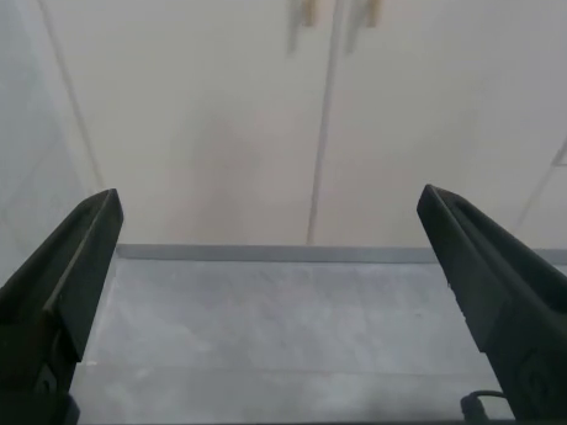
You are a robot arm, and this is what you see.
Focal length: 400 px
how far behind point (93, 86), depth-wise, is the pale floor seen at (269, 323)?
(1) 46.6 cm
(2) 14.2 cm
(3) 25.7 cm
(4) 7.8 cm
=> (3)
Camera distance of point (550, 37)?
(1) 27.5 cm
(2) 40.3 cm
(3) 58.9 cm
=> (3)
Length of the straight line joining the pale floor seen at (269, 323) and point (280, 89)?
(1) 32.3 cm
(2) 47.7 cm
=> (2)
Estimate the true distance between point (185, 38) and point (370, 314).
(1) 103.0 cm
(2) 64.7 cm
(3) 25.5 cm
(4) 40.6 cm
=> (2)
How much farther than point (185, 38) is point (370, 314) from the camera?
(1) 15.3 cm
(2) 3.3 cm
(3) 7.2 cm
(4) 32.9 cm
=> (4)
